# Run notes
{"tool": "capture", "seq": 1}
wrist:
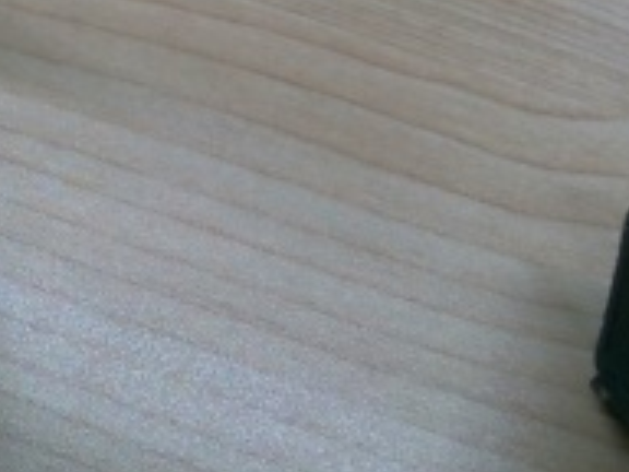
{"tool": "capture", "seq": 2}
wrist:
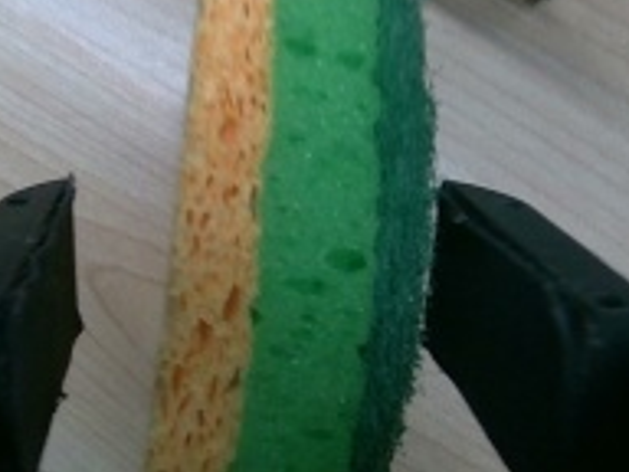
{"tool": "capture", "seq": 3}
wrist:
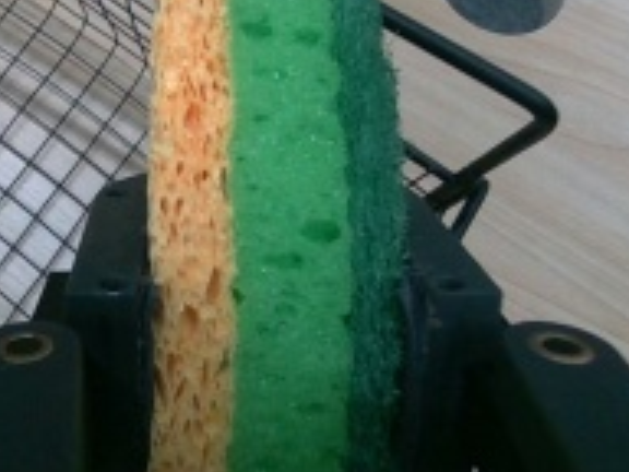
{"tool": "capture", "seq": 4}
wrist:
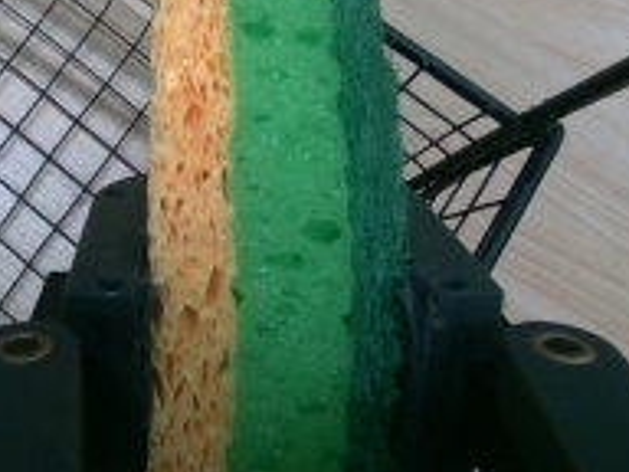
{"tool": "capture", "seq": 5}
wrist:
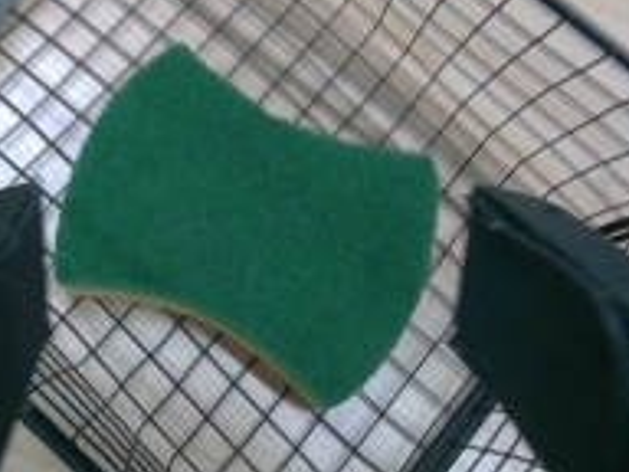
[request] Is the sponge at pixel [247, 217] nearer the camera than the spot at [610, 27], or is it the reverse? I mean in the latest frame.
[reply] sponge at pixel [247, 217]
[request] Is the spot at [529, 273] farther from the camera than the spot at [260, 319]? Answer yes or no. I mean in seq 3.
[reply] Yes.
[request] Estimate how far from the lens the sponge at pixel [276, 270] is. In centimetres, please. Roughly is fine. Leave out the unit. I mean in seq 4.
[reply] 7
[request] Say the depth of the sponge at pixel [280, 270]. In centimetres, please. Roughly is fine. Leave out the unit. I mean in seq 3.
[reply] 7
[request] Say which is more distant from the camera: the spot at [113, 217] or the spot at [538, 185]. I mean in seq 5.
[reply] spot at [538, 185]
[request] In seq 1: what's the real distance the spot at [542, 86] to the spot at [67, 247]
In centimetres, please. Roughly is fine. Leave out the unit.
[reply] 8
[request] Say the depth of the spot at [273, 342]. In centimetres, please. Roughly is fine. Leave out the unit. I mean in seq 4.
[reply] 7
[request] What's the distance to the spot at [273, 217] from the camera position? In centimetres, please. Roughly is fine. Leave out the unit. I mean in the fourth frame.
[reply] 7
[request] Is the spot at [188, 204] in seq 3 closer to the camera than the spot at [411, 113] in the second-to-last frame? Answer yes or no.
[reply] Yes.
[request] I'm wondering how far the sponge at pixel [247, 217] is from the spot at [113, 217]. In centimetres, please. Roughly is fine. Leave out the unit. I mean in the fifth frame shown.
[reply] 4
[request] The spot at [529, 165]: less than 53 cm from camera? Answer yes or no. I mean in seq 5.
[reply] Yes.
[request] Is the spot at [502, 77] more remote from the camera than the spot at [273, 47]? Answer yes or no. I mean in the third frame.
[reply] Yes.
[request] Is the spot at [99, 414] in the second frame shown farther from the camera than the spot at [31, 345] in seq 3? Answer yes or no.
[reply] Yes.
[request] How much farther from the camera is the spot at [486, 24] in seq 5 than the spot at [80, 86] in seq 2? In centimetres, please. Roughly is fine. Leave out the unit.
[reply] 8
